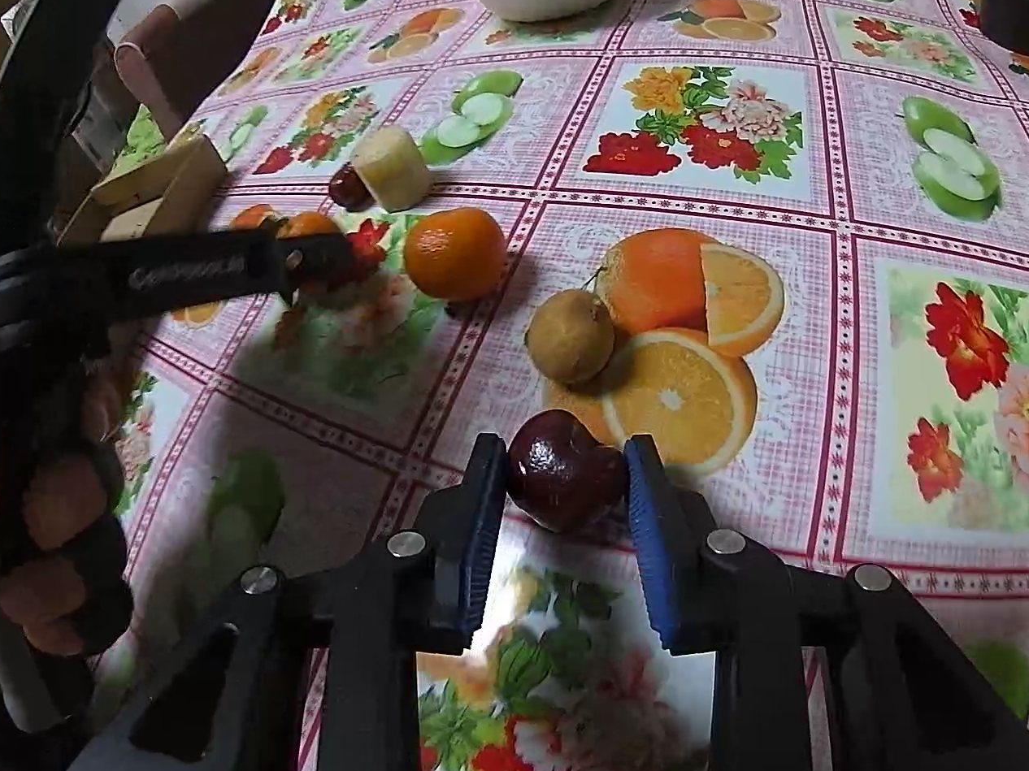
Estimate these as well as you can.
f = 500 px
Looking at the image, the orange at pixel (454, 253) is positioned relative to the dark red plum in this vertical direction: up.
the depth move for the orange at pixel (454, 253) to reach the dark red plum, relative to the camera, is closer
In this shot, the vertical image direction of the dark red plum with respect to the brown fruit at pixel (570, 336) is down.
